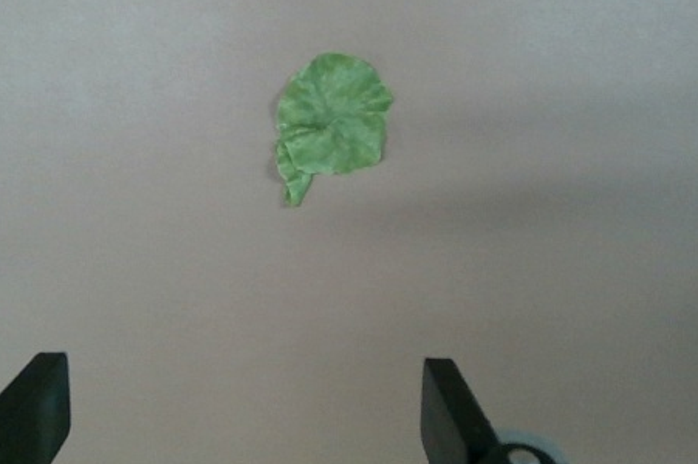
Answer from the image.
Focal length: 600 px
Should you shift left or right to be lined up with the leaf near [333, 107]? right
Determine the vertical component, in the gripper camera image, of the leaf near [333, 107]'s offset from the gripper's pointing line. I need it in centimetres. Round it. Positive means down. -8
How far forward of the tool tip is the leaf near [333, 107], along the tool axis in centimetres? Round it. 41
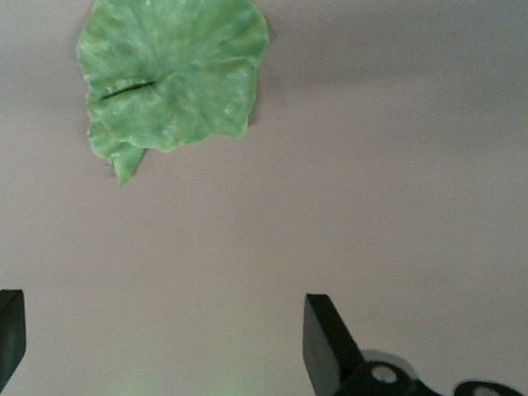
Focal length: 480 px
Determine the vertical component, in the gripper camera image, of the leaf's offset from the gripper's pointing line. I need it in centimetres. Round it. Positive means down. -10
How far forward of the tool tip is the leaf, along the tool axis in centimetres? Round it. 11
